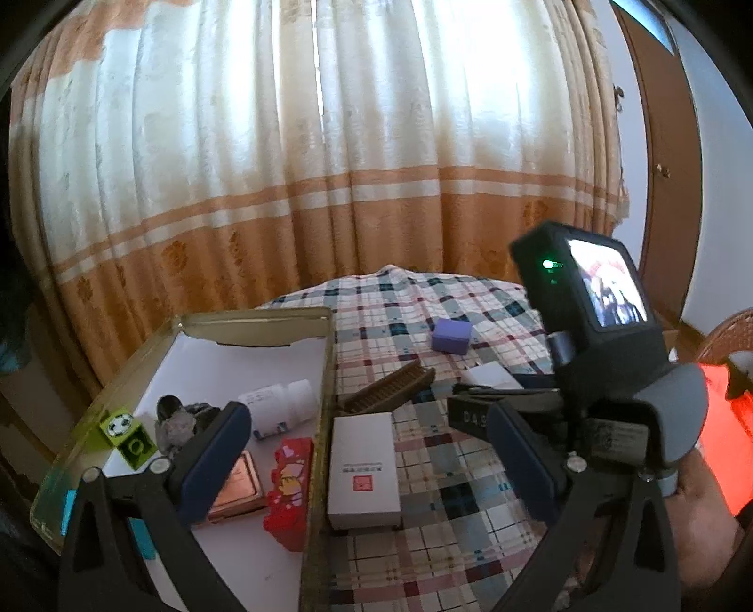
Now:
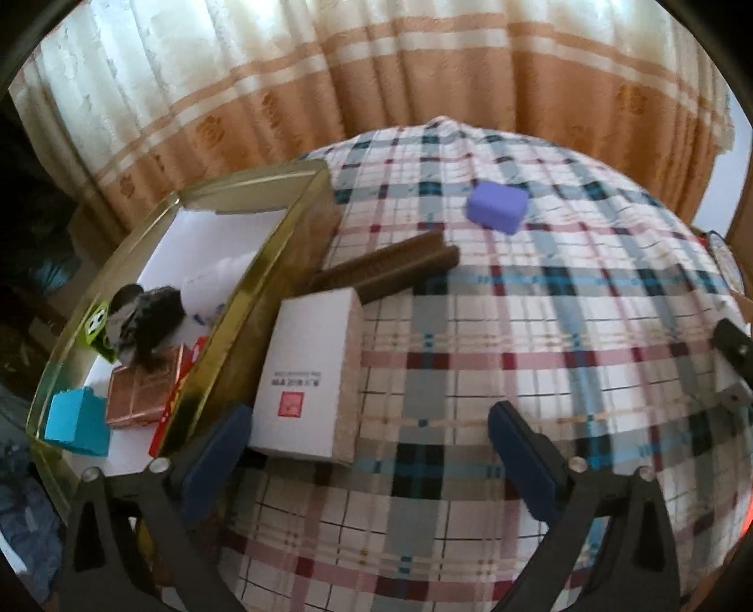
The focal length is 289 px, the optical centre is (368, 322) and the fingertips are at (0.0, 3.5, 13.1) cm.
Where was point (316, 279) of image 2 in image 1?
[345, 402]
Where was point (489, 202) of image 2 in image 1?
[445, 334]
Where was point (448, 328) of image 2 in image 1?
[443, 419]
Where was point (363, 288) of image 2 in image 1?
[382, 403]
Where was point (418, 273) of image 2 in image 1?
[413, 390]
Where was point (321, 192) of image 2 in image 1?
[333, 333]
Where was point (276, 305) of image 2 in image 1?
[331, 421]
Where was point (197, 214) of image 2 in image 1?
[198, 342]
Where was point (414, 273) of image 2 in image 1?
[410, 390]
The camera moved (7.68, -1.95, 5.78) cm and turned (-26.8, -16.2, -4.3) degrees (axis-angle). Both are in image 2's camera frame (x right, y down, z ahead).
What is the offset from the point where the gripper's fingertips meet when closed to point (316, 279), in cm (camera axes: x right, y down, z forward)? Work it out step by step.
Match in image 1: (345, 402)
Lens distortion: small
Corrected for the turn = (345, 402) rotated by (26.8, 16.2, 4.3) degrees = (428, 265)
Shift in x = 428 - 316 = 112 px
Pixels from centre = 428 - 368 = 60 px
Depth = (focal length · move right - pixels from centre · move ahead) / shift = (289 · 7.68 - 60 · 5.78) / 112 = (2219.52 - 346.8) / 112 = 1872.72 / 112 = 16.7 cm
Right of the camera = (x - centre x) · depth / focal length = (316 - 368) · 16.7 / 289 = -3.0 cm
Down from the camera = (y - centre y) · depth / focal length = (279 - 322) · 16.7 / 289 = -2.5 cm
Offset = (right, down, depth) - fingertips = (-3.0, -2.5, 16.7) - (0.0, 3.5, 13.1) = (-3.0, -6.0, 3.6) cm
Between the fingers? no
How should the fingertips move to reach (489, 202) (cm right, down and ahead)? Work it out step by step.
Match in image 1: (445, 334)
Lens distortion: too large to triangulate
Depth ≈ 17.4 cm
Right of the camera ≈ 8.4 cm
Down from the camera ≈ -8.3 cm
Offset = (right, down, depth) - fingertips = (8.4, -8.3, 17.4) - (0.0, 3.5, 13.1) = (8.4, -11.8, 4.3) cm
Between the fingers? no
